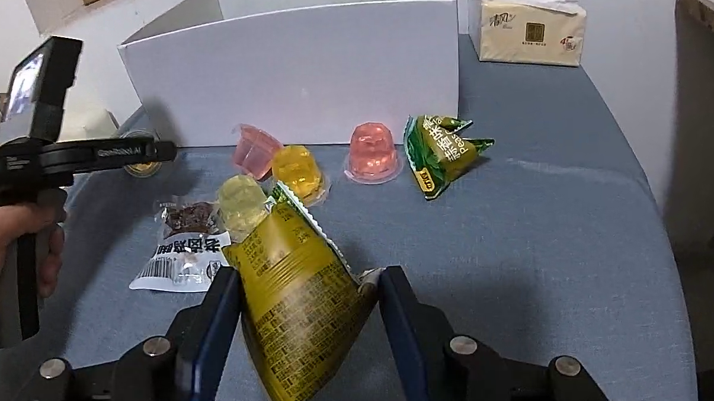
how wide the jelly cup at [374, 161] is? Reply in plain English.
3.9 cm or so.

how far away is the green packet at [439, 156] from the camera in this shot
Reply in plain English.
Depth: 23.5 cm.

Give the 3D distance separating the white box at [305, 60] and the jelly cup at [374, 161]. Reply in plain English.
roughly 8.9 cm

